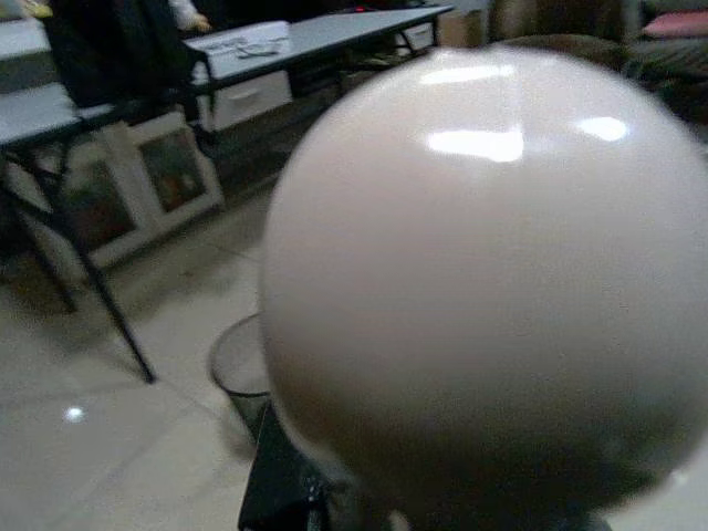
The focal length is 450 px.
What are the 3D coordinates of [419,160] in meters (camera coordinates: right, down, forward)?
(0.010, -0.016, 0.070)

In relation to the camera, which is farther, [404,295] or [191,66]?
[191,66]

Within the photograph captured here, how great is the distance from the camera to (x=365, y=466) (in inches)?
3.09

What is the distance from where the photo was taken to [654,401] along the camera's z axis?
0.224 ft

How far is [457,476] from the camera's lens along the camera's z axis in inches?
2.84

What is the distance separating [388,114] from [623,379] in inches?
2.19

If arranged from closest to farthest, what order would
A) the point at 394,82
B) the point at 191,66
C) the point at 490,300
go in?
the point at 490,300
the point at 394,82
the point at 191,66

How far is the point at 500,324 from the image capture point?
63 mm

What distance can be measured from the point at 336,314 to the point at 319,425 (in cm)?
2.2

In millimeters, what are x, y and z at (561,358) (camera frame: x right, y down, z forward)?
(29, 13, 64)

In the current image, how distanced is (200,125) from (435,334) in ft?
3.234

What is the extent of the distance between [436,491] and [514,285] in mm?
38

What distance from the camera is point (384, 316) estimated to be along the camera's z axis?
67 mm

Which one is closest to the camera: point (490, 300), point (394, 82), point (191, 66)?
point (490, 300)

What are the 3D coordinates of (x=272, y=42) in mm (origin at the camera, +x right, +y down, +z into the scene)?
(-255, -679, 1373)

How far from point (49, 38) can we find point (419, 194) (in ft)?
3.432

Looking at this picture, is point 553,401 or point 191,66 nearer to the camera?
point 553,401

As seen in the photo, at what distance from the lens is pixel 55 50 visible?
0.843 meters

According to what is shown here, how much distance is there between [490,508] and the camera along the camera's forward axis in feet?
0.247

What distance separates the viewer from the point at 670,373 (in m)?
0.068

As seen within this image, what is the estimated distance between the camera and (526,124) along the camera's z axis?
0.234 feet

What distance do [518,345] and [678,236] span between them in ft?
0.099
